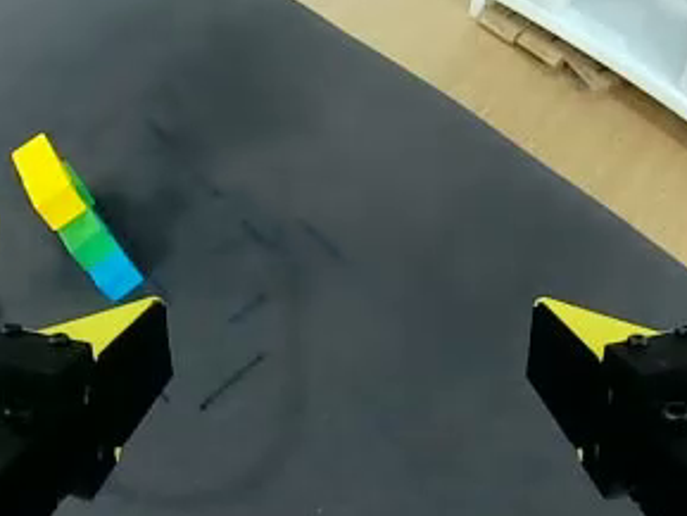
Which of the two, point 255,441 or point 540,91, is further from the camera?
Point 540,91.
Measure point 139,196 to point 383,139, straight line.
215 mm.
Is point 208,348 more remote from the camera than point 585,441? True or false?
True.
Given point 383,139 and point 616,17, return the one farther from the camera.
Point 616,17.
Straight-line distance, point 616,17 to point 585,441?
1662 mm.
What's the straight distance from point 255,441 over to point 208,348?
73 mm.
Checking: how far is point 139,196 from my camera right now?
396 mm.
